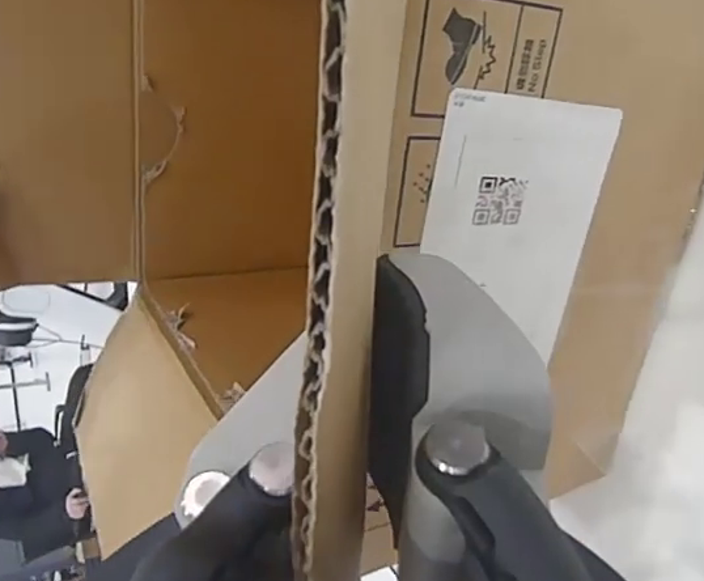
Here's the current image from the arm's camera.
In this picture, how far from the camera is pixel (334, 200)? 8.3 centimetres.
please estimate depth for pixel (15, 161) 37.1 centimetres.
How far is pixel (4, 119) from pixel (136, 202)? 8.7 centimetres.
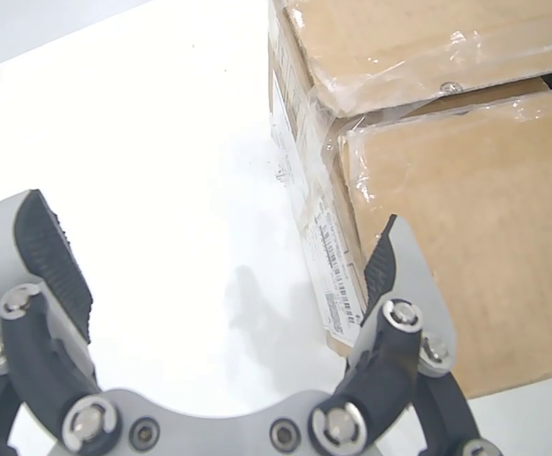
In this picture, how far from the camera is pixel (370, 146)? 16.3 centimetres.
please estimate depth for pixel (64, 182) 33.2 centimetres.
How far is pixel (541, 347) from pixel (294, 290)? 18.7 centimetres.
